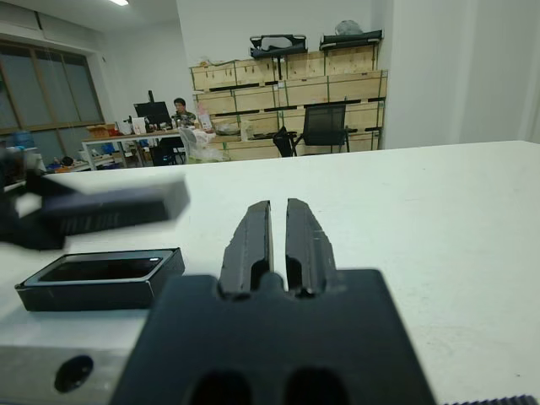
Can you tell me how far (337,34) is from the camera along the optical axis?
2474 mm

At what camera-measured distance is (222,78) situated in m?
2.715

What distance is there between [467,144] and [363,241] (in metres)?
0.559

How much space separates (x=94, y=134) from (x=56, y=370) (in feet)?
13.541

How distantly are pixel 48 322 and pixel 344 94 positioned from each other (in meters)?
2.718

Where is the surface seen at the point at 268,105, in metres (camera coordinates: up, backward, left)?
(1.202, -2.718, 0.111)

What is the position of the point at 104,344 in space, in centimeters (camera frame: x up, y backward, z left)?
(-7.6, -14.7, 10.3)

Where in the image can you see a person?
(181, 109)

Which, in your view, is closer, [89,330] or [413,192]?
[89,330]

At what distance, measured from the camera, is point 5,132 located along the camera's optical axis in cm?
334.9

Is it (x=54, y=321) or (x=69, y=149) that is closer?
(x=54, y=321)

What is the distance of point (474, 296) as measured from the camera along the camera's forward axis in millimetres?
159

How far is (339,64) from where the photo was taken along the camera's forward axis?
246.2 centimetres

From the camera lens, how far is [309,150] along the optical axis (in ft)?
8.283

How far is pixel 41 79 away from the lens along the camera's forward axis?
3.775 metres

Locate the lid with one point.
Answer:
(114, 208)

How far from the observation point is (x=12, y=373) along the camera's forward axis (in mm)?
130

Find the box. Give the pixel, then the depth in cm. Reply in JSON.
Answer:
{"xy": [97, 283], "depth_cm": 16.9}

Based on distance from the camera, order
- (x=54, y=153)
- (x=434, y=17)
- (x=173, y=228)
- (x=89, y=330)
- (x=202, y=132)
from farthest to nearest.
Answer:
(x=54, y=153) > (x=202, y=132) > (x=434, y=17) > (x=173, y=228) > (x=89, y=330)

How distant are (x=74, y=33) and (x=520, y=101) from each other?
6075 mm
